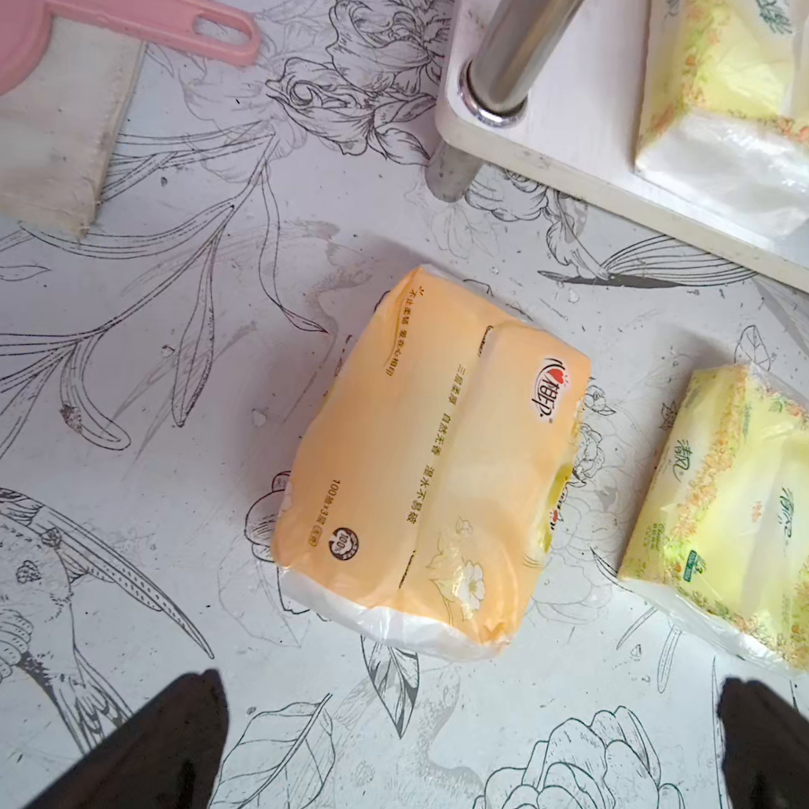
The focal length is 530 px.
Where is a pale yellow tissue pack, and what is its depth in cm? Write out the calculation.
Location: (438, 447)
Edges: (367, 634), (505, 312)
Apparent size = √((505 - 367)² + (634 - 312)²) = 350 px
Physical size ≈ 13.3 cm
Distance from the camera = focal length × physical size / apparent size = 530 × 13.3 / 350 = 20.1 cm
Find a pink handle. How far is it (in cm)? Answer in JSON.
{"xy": [139, 9], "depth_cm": 23.0}
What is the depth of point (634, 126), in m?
0.242
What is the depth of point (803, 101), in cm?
21.8
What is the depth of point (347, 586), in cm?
18.8
